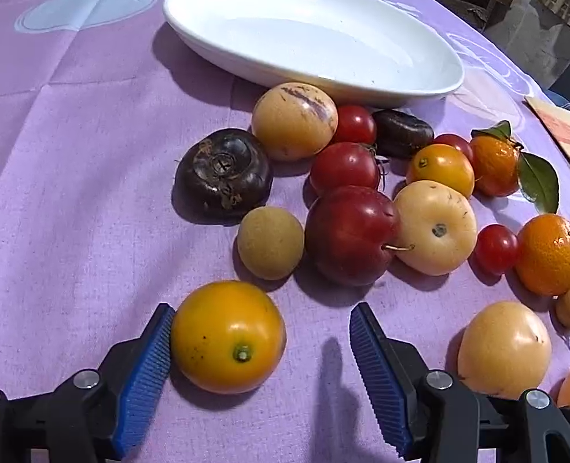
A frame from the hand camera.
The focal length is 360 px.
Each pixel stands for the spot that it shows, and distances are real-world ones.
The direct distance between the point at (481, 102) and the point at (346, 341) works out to 11.7 in.
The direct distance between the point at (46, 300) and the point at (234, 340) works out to 3.3 in.
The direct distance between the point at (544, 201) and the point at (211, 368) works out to 8.3 in.
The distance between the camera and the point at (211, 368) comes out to 3.8 in.
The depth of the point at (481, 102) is 12.0 in.
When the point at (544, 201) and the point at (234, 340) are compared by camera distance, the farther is the point at (544, 201).
